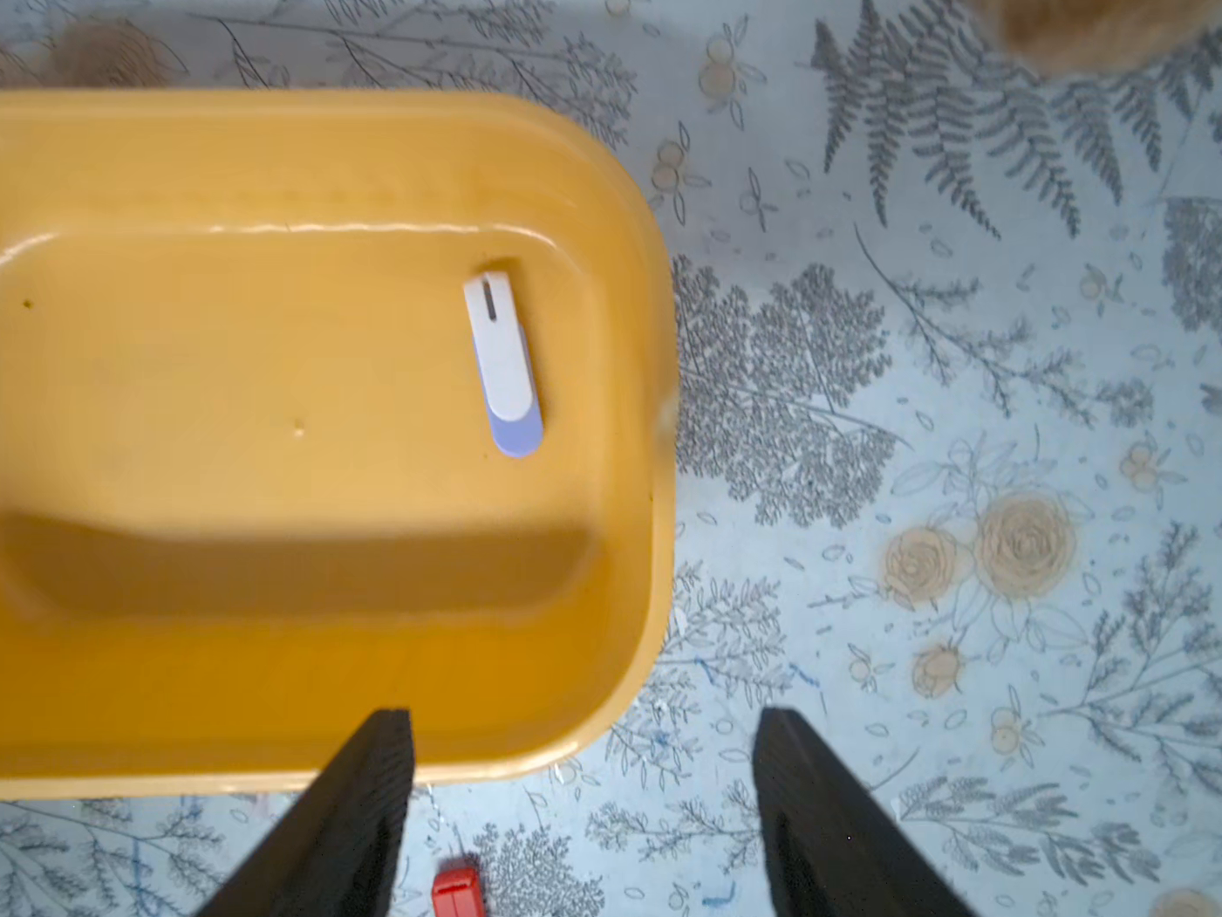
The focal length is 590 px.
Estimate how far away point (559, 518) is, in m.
0.214
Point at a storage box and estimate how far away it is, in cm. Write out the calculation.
Location: (208, 112)
Endpoints: (214, 92), (214, 793)
Size in pixels = 793 - 92 = 701 px
Physical size ≈ 16.5 cm
Depth = focal length · physical size / size in pixels = 590 · 16.5 / 701 = 13.9 cm
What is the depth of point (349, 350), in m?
0.208
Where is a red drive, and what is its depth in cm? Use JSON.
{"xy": [461, 897], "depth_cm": 21.9}
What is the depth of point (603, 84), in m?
0.209
